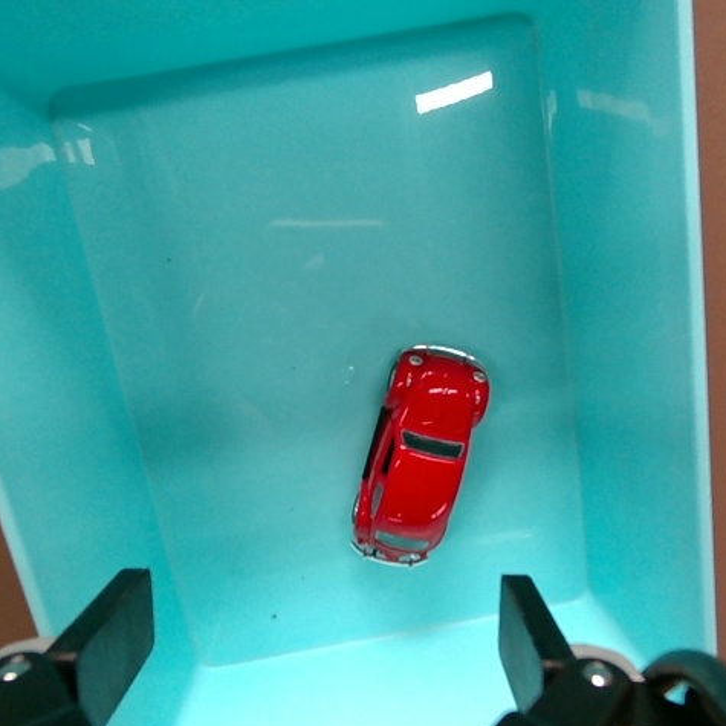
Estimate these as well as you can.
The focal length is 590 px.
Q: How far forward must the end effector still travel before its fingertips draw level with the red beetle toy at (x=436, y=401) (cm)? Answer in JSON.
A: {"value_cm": 11.4}
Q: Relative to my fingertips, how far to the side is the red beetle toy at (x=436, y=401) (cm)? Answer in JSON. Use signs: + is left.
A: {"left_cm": -4.2}
